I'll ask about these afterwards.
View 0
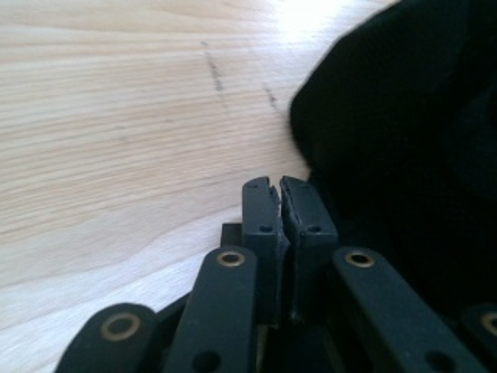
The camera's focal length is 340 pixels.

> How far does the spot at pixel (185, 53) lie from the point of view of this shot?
14.9 centimeters.
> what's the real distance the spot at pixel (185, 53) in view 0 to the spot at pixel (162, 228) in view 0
8.2 centimeters.
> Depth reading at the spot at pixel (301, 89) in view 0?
14.2 centimeters.
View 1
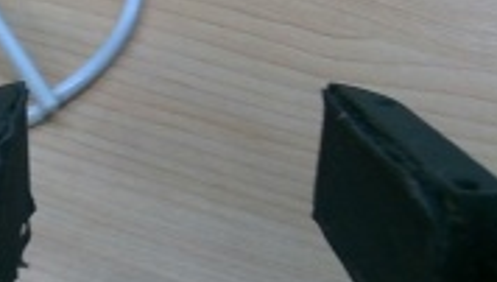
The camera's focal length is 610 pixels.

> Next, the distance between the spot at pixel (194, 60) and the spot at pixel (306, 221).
6.3 centimeters.
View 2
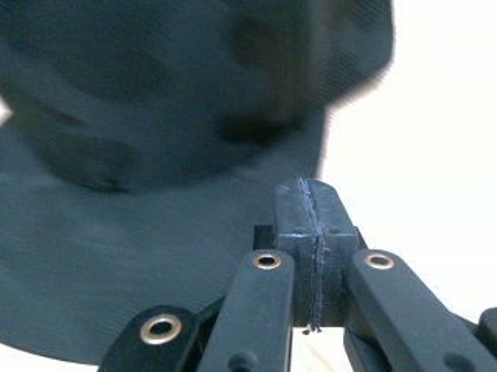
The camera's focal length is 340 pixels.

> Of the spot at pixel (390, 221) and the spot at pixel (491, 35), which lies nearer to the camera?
The spot at pixel (390, 221).
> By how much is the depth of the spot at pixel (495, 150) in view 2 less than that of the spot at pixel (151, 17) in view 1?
6.5 centimeters.
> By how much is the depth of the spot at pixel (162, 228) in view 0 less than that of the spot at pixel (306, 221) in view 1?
6.0 centimeters.
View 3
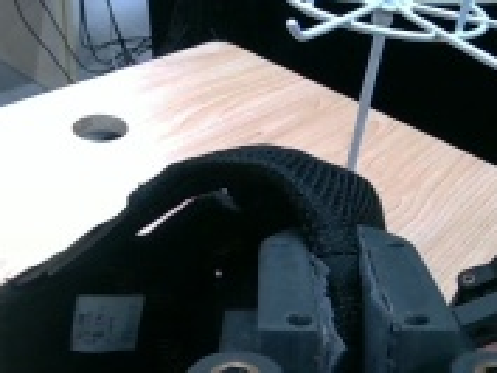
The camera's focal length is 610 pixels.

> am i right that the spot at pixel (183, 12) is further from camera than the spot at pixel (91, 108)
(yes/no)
Yes.
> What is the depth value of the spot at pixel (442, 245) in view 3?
47.4 centimeters.
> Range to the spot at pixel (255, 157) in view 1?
18.2 centimeters.
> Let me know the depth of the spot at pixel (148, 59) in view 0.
14.4 centimeters.
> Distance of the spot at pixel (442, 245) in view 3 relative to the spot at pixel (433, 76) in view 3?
85.4 centimeters.
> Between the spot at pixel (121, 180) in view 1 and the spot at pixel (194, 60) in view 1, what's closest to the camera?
The spot at pixel (121, 180) in view 1.
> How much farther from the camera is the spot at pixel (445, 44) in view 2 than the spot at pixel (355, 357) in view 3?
9.4 centimeters.
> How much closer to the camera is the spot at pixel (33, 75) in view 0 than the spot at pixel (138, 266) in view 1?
2.8 centimeters.
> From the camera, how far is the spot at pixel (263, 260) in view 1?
16.5 centimeters.
